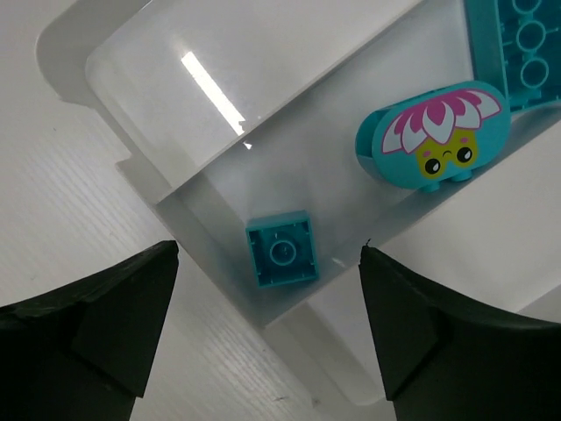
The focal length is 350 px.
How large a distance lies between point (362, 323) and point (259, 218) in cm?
9.0

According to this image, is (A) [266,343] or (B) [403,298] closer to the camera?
(B) [403,298]

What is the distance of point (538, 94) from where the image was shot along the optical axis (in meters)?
0.16

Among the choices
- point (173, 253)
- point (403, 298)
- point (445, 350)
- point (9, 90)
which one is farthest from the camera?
point (9, 90)

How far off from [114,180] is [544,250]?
247mm

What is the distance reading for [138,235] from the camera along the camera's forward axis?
193mm

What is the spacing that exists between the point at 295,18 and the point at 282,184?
0.270 feet

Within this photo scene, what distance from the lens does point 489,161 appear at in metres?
0.16

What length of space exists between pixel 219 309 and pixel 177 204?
0.07m

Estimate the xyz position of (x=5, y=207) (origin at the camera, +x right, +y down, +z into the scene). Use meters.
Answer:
(-0.151, -0.003, 0.187)

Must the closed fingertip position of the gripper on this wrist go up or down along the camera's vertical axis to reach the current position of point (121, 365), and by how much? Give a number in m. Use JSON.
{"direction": "down", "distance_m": 0.028}

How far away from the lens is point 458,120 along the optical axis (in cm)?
15.0

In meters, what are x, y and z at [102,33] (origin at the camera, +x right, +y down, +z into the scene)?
(-0.087, -0.088, 0.166)

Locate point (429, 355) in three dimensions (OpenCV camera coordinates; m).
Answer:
(0.034, 0.033, 0.079)

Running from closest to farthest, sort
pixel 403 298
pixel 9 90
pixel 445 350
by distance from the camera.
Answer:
pixel 445 350 → pixel 403 298 → pixel 9 90

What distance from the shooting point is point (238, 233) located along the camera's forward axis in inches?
7.54

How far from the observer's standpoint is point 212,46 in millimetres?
170

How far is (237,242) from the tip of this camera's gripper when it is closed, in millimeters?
47

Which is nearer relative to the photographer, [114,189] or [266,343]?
[114,189]

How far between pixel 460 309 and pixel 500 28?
0.14m

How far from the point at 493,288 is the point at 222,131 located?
0.594 feet

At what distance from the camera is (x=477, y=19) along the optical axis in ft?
0.53

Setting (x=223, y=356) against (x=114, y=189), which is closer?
(x=114, y=189)

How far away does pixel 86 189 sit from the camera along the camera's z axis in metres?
0.19

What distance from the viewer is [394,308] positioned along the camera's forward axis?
0.10 meters

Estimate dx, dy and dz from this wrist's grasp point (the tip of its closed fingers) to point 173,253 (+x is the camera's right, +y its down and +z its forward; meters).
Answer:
(-0.040, 0.000, -0.002)

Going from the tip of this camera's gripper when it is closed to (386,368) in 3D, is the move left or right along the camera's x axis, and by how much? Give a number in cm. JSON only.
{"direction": "right", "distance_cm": 4.0}
